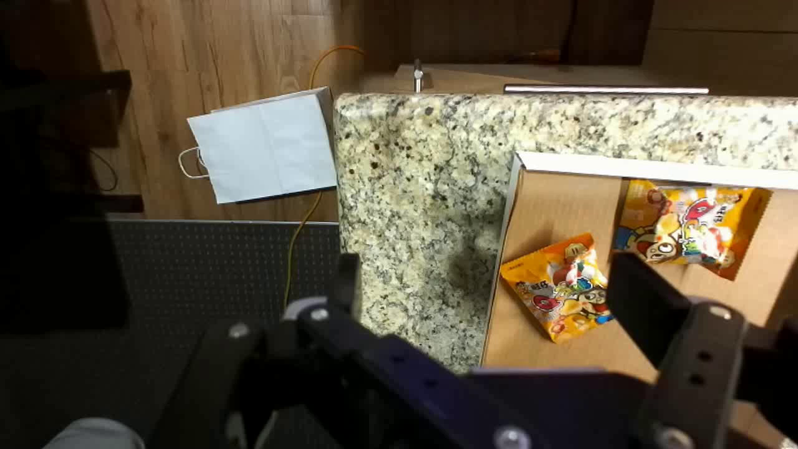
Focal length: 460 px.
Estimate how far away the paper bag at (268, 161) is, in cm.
123.6
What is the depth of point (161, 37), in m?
1.20
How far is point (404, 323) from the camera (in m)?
0.48
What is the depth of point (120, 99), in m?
1.26
